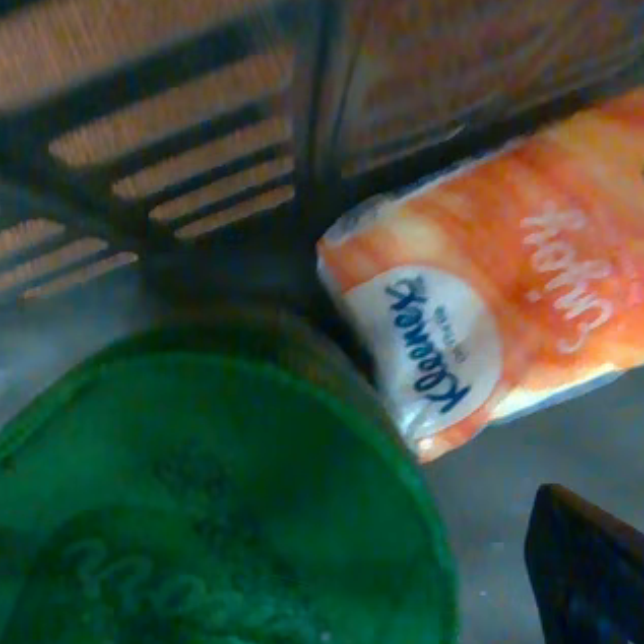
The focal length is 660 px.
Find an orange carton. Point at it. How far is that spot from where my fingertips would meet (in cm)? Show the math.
Where the fingertips would meet: at (238, 525), depth ≈ 9.5 cm
Orange carton: at (539, 273), depth ≈ 12.9 cm
Forward = object depth - fingertip depth = 12.9 - 9.5 = 3.4 cm
Right of the fingertips ≈ 5.9 cm
Down from the fingertips ≈ -3.8 cm
Total distance = sqrt(forward^2 + right^2 + down^2) = sqrt(3.4^2 + 5.9^2 + (-3.8)^2) = 7.8 cm
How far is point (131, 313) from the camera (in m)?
0.161
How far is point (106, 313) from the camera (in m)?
0.162
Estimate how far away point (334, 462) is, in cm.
7.9
